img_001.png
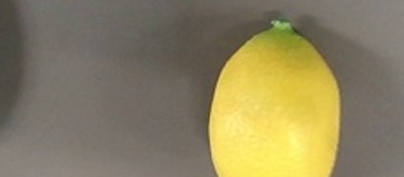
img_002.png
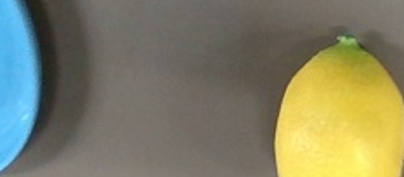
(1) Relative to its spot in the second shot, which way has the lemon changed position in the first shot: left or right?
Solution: Left.
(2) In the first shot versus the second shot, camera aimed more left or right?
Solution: Right.
